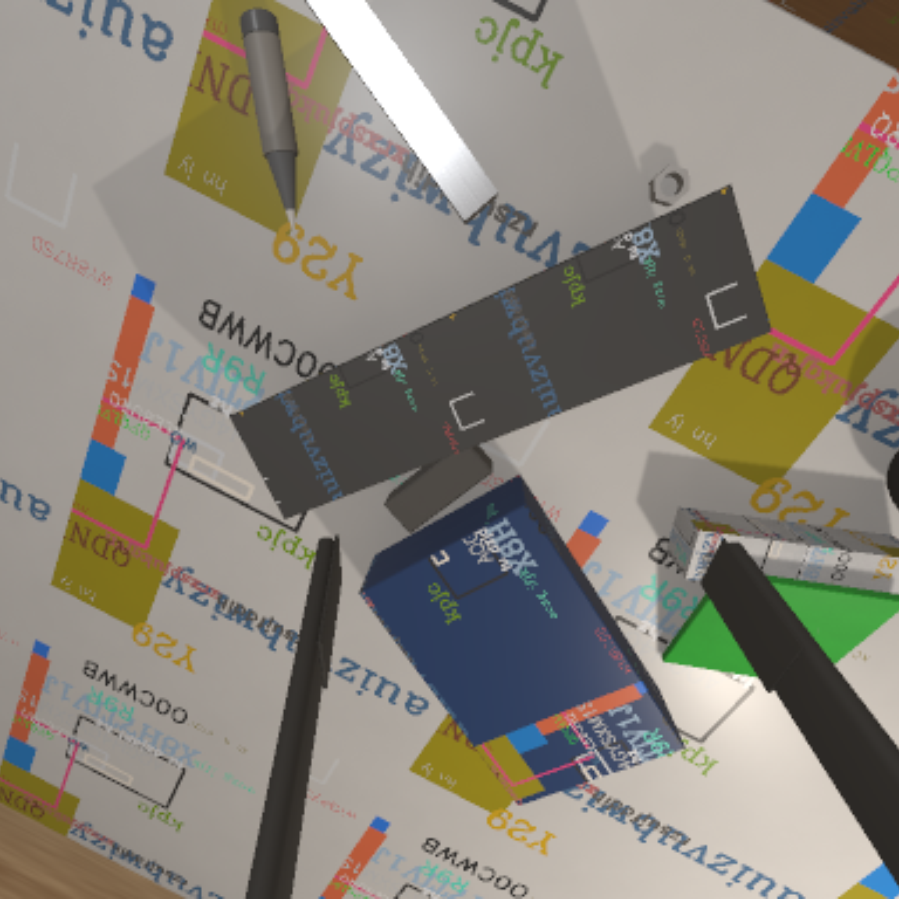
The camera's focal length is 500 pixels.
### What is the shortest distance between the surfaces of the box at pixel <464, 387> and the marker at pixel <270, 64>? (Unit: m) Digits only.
0.078

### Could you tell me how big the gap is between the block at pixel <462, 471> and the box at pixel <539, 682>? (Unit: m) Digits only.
0.008

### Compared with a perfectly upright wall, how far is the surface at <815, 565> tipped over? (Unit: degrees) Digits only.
90

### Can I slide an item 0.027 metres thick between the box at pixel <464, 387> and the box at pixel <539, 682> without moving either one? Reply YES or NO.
YES

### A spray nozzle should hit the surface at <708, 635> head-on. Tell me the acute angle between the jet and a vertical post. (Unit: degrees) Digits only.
23

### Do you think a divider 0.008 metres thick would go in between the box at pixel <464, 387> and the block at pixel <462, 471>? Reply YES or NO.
YES

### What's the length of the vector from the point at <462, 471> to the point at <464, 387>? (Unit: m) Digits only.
0.086

